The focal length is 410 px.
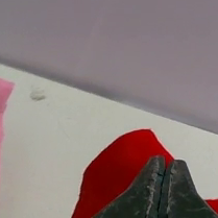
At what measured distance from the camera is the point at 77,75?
2.623 feet

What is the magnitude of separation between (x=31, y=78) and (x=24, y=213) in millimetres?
278

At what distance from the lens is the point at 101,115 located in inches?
30.75

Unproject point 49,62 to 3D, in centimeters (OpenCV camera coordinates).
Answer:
(-10.6, -8.4, 78.5)

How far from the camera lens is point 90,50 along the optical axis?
758 mm

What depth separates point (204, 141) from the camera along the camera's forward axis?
2.720ft

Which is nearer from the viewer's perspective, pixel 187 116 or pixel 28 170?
pixel 28 170

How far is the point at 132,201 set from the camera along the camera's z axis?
100 mm

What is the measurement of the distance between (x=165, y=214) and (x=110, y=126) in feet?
2.217

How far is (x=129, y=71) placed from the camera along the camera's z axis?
2.567 ft

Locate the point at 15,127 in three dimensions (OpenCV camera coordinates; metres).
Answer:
(-0.148, 0.031, 0.695)

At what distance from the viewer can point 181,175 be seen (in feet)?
0.395

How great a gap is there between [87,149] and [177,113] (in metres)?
0.230

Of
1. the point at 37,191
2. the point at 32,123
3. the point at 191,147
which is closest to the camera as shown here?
the point at 37,191

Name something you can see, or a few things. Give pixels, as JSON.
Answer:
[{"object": "red cloth", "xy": [113, 175]}]

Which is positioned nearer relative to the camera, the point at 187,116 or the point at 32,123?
the point at 32,123

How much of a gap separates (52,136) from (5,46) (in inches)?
7.39

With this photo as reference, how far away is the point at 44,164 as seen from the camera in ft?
2.175
